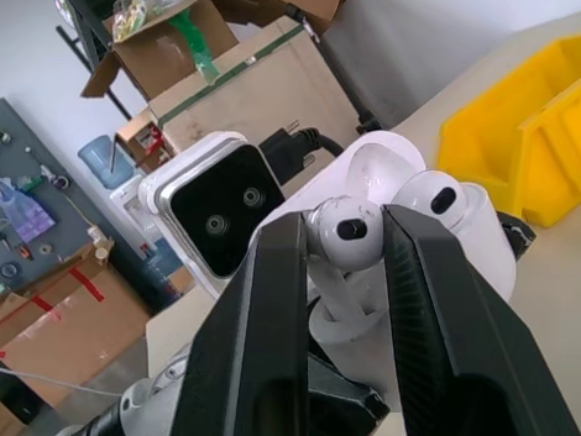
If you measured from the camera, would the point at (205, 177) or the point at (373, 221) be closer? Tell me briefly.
The point at (373, 221) is nearer.
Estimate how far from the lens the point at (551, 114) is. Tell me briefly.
Approximately 32.3cm.
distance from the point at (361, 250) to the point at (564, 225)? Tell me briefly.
The distance is about 30.1cm.
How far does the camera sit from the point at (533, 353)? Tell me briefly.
I'd estimate 6.2cm.
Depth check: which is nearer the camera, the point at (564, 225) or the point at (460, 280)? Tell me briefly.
The nearer one is the point at (460, 280).
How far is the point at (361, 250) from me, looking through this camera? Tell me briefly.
The camera is 9.9cm from the point at (361, 250).
